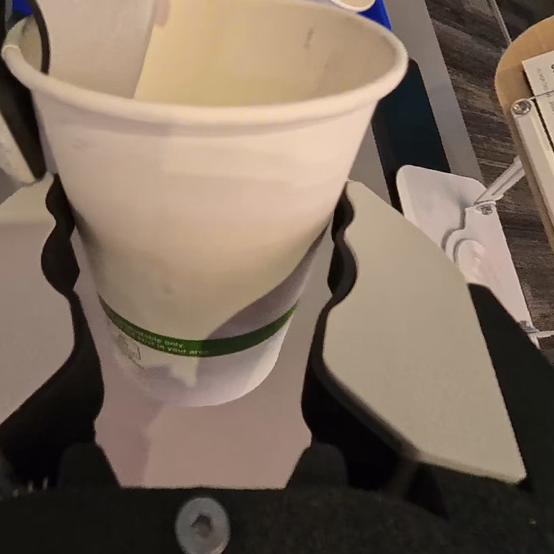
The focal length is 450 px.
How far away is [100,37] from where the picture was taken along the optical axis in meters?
0.078

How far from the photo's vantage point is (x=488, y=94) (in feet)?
7.926

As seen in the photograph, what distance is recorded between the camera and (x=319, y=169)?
91 millimetres

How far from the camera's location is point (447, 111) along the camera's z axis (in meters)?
0.598

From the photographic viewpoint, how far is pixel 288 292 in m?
0.122

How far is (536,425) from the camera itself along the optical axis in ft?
0.243

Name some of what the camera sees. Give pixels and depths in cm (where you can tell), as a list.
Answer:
- blue bin (383, 13)
- white paper cup (192, 187): 8.2 cm

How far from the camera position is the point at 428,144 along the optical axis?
552mm
